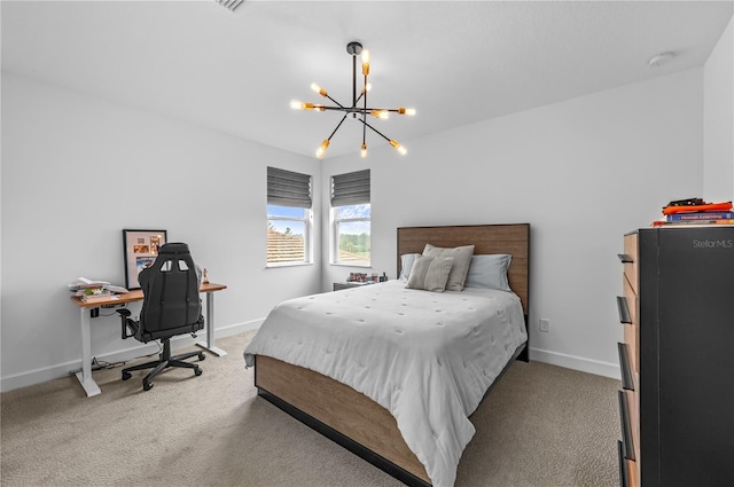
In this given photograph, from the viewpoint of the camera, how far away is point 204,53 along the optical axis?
2.27m

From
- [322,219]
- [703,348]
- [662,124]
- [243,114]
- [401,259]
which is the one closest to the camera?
[703,348]

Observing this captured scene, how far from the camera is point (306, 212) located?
511 centimetres

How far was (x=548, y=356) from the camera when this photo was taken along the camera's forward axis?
3.16m

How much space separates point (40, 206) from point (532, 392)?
437 centimetres

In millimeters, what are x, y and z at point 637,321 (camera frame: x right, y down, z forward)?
(935, 270, 1097)

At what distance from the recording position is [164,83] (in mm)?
2699

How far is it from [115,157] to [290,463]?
3185 mm

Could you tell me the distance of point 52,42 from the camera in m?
2.15

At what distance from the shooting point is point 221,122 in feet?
11.7

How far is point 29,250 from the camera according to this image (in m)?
2.64

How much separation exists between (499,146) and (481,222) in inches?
33.6

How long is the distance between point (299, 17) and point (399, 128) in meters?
2.06

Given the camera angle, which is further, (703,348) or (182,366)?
(182,366)

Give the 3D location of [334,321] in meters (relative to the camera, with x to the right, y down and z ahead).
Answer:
(-0.21, 0.50, 2.03)

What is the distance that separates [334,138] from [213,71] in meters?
1.85

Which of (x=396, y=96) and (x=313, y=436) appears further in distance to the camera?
(x=396, y=96)

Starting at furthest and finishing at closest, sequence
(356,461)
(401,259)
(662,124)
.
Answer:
(401,259) → (662,124) → (356,461)

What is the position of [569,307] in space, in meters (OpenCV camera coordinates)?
(1.95, 0.62, 3.06)

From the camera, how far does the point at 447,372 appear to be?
5.17 ft

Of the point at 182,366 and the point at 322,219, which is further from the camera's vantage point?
the point at 322,219

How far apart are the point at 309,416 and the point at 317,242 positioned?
3357mm

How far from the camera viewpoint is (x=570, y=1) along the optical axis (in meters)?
1.78
